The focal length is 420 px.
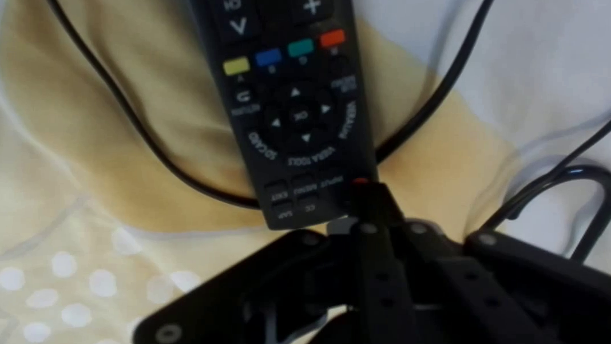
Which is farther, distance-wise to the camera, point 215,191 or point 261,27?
point 215,191

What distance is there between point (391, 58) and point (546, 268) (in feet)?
0.284

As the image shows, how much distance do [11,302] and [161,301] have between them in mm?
63

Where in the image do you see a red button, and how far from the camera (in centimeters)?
(361,182), 16.5 centimeters

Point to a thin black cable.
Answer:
[450, 76]

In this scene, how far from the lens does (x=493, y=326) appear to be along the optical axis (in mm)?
81

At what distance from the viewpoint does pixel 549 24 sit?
160 mm

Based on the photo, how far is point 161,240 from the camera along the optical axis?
18.1cm

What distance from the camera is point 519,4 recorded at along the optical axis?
0.505ft

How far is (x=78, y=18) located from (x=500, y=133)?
0.168 meters

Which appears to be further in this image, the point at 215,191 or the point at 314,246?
the point at 215,191

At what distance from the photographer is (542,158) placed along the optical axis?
19.4 centimetres

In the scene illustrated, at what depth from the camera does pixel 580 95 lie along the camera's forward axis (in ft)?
0.585

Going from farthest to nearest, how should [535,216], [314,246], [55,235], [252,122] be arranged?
[535,216] > [55,235] > [252,122] > [314,246]

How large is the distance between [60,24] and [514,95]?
6.65 inches

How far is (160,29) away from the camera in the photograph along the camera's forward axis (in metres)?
0.135

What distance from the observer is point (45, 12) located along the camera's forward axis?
0.124 m

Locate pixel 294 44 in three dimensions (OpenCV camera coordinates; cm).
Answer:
(-0.3, -4.0, 13.2)

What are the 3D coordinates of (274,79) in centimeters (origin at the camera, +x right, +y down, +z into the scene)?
(-1.0, -3.1, 13.7)

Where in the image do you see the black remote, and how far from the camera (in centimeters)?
(298, 141), 15.1 centimeters
